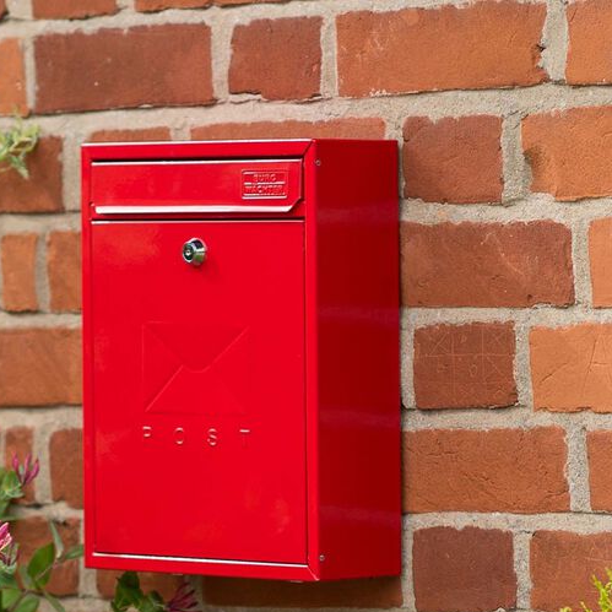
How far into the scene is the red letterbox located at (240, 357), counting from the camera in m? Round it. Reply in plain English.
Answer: The red letterbox located at (240, 357) has a depth from the camera of 1.7 metres.
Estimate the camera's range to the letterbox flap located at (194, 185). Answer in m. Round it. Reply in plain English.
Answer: The camera sees the letterbox flap located at (194, 185) at a depth of 1.7 metres.
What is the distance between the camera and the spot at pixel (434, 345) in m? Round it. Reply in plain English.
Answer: Measured from the camera, the spot at pixel (434, 345) is 1.7 metres away.
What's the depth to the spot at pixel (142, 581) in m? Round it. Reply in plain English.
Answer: Measured from the camera, the spot at pixel (142, 581) is 1.8 metres away.
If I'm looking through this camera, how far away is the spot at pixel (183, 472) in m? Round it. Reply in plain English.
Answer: The estimated depth of the spot at pixel (183, 472) from the camera is 1.7 metres.
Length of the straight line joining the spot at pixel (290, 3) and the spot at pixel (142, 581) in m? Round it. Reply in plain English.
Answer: The vector from the spot at pixel (290, 3) to the spot at pixel (142, 581) has a length of 0.5 metres.
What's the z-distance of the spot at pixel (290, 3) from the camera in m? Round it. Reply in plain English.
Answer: Along the camera's viewing axis, the spot at pixel (290, 3) is 1.7 metres out.
